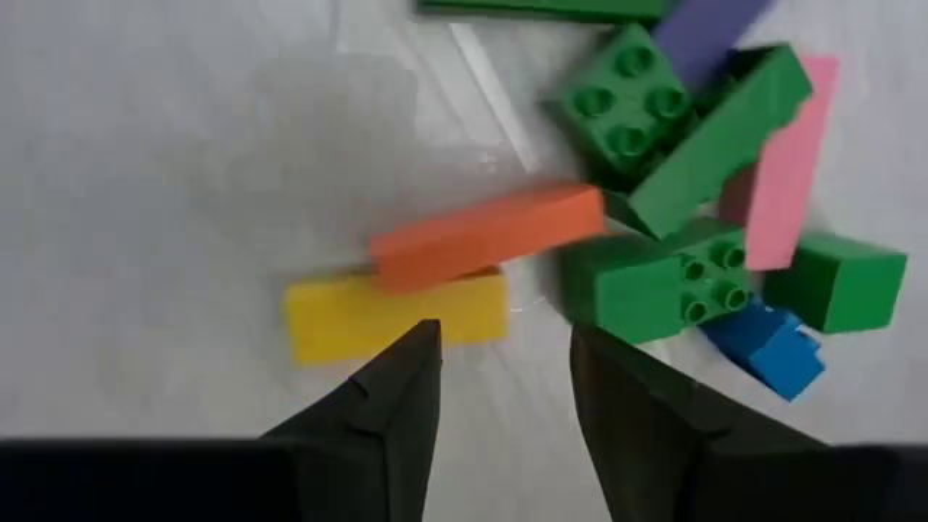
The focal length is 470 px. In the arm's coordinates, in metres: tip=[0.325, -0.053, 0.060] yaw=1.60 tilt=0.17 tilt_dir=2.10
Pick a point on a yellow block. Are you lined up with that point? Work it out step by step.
Yellow block: pixel (395, 313)
Spot straight below the gripper: (474, 276)
Error right in the image ≈ -0.026 m
Error up in the image ≈ -0.012 m
Image right, in the arm's axes = (cos(yaw), sin(yaw)) = (cos(1.60), sin(1.60)) = (-0.029, 1.000)
Image up, in the arm's axes = (-sin(yaw), cos(yaw)) = (-1.000, -0.029)
Move = error right * image right + error up * image up = -0.026 * (-0.029, 1.000) + (-0.012) * (-1.000, -0.029) = (0.013, -0.026) m
New position = tip + move = (0.325, -0.053) + (0.013, -0.026) = (0.338, -0.079) m
Length of the move = sqrt(0.013^2 + (-0.026)^2) = 0.029 m
Lined up (within 0.02 m)? 0.029 >= 0.02, so no
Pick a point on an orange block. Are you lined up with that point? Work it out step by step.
Orange block: pixel (486, 231)
Spot straight below the gripper: (474, 276)
Error right in the image ≈ 0.001 m
Error up in the image ≈ 0.017 m
Image right, in the arm's axes = (cos(yaw), sin(yaw)) = (cos(1.60), sin(1.60)) = (-0.029, 1.000)
Image up, in the arm's axes = (-sin(yaw), cos(yaw)) = (-1.000, -0.029)
Move = error right * image right + error up * image up = 0.001 * (-0.029, 1.000) + 0.017 * (-1.000, -0.029) = (-0.017, 0.001) m
New position = tip + move = (0.325, -0.053) + (-0.017, 0.001) = (0.308, -0.052) m
Length of the move = sqrt((-0.017)^2 + 0.001^2) = 0.017 m
Lined up (within 0.02 m)? 0.017 < 0.02, so yes
